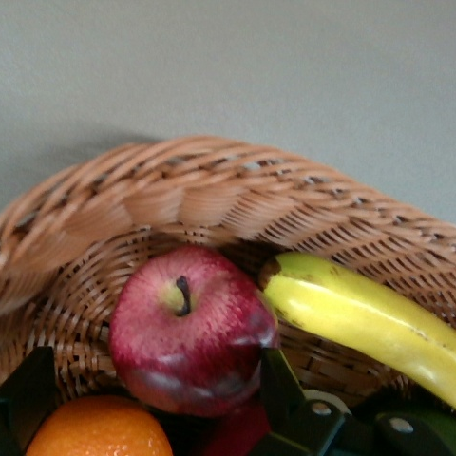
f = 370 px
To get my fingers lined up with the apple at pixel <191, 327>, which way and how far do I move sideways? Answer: right by 15 mm
